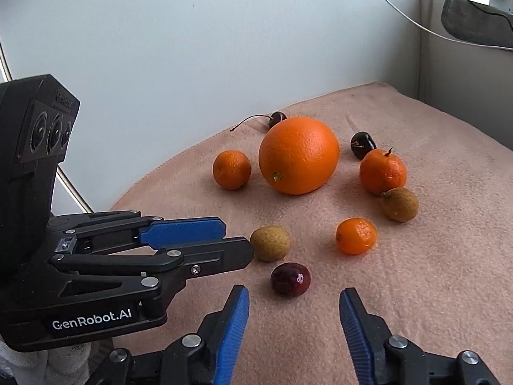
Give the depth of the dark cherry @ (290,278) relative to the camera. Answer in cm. 14.7 cm
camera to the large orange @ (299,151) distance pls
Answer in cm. 18.0 cm
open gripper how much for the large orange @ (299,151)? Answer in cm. 6.2 cm
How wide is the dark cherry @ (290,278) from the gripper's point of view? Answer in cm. 2.4 cm
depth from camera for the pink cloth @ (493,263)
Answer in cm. 14.2 cm
